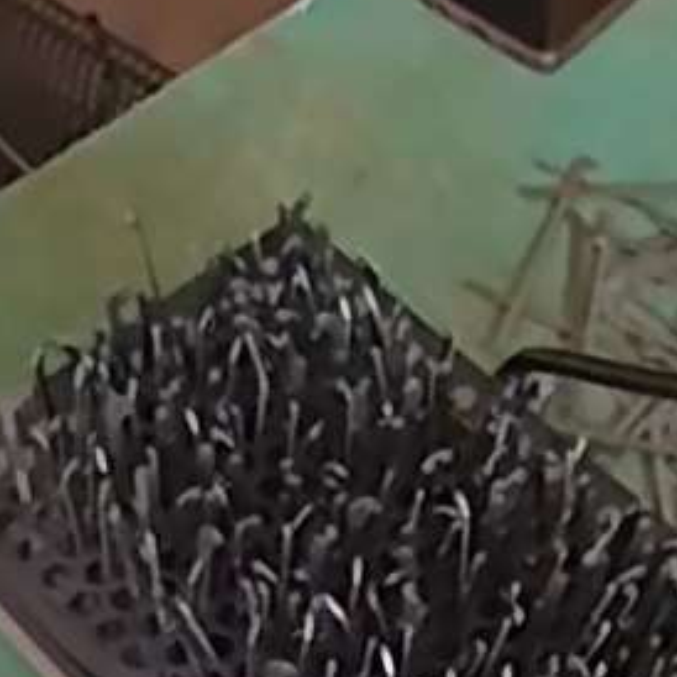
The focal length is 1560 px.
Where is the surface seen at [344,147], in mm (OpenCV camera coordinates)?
(3, -78, 648)

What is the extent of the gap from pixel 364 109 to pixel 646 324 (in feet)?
0.517

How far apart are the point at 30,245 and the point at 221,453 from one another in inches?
9.23

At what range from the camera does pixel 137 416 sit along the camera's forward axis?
1.377ft

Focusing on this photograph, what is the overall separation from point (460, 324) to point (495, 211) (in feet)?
0.195

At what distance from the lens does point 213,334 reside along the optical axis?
0.434 metres

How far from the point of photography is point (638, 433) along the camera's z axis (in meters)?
0.551

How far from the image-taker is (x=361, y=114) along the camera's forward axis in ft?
2.163

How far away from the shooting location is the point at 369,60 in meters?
0.676

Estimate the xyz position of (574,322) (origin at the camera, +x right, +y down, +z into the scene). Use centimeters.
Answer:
(8.9, -0.6, 58.8)

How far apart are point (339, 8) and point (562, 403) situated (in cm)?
22.9

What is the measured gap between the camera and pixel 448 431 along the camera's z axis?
0.429 meters

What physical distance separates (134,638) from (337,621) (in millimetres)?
66

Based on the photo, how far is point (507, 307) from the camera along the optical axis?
1.951ft

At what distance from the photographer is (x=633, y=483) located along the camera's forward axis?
54.3 cm

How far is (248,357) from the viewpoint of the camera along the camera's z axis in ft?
1.408

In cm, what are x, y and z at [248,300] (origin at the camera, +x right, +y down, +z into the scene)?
(-2.5, -1.0, 44.0)
